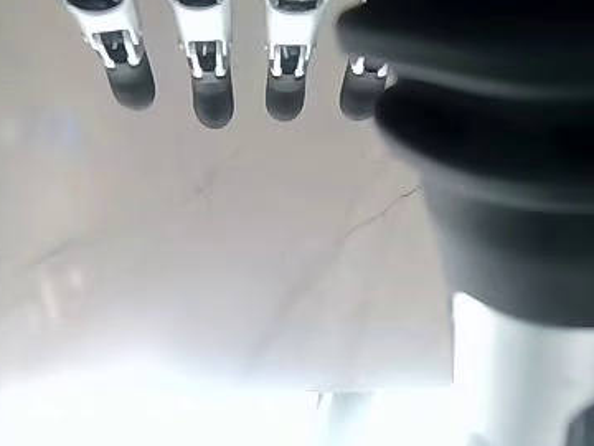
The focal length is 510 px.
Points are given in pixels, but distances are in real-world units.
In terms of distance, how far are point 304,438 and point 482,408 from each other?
1316 mm

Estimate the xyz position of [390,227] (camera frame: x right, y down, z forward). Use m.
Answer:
(0.202, 0.009, 1.118)

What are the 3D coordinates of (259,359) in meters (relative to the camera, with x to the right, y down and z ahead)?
(-0.080, 0.287, 1.082)

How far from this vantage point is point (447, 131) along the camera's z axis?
0.208 feet

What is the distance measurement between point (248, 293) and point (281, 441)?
0.485 metres

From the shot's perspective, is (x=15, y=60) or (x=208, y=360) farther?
(x=208, y=360)

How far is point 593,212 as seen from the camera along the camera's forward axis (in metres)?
0.061

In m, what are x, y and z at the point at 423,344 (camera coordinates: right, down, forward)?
(0.310, 0.300, 1.277)

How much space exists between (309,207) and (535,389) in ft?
3.048

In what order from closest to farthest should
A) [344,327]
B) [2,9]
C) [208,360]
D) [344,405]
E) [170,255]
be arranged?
1. [2,9]
2. [170,255]
3. [208,360]
4. [344,327]
5. [344,405]

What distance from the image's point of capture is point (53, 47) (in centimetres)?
74.8

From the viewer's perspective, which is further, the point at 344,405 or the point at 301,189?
the point at 344,405

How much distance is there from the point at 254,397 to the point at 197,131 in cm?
58.8

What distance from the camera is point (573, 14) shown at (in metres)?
0.046

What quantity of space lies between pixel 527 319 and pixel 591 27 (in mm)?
44

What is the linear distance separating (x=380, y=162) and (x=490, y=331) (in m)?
0.991

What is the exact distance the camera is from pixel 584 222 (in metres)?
0.064

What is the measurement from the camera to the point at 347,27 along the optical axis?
0.221 ft

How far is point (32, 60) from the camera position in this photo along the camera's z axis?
2.433 ft

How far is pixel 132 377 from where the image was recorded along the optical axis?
973 mm

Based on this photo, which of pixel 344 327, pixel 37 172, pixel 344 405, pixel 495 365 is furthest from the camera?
pixel 344 405

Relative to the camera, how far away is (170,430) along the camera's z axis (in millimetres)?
1144

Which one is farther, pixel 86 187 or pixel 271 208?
pixel 271 208
